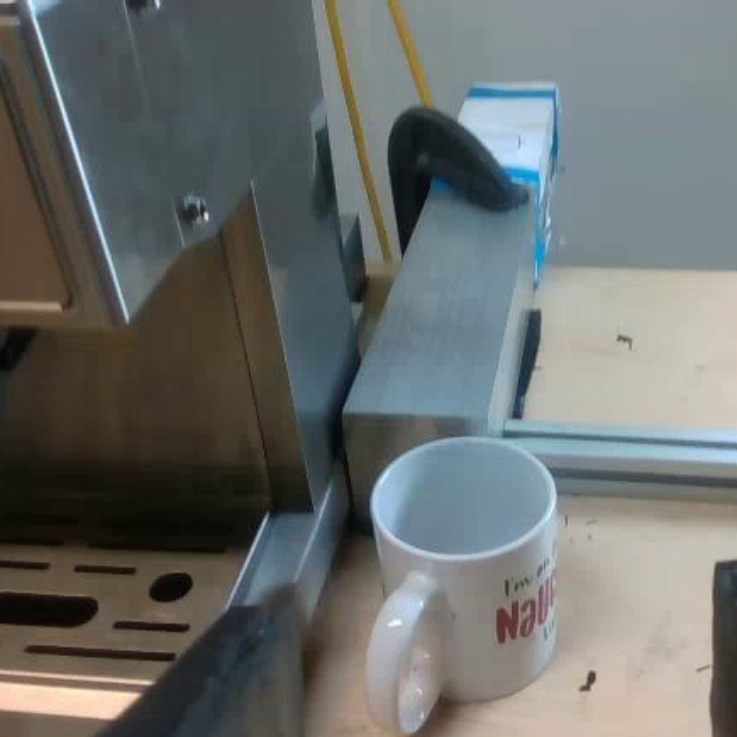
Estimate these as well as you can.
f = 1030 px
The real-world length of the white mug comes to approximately 12.0 cm.
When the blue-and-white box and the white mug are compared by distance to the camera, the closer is the white mug.
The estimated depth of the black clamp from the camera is 71.6 cm.
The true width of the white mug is 7.4 cm.
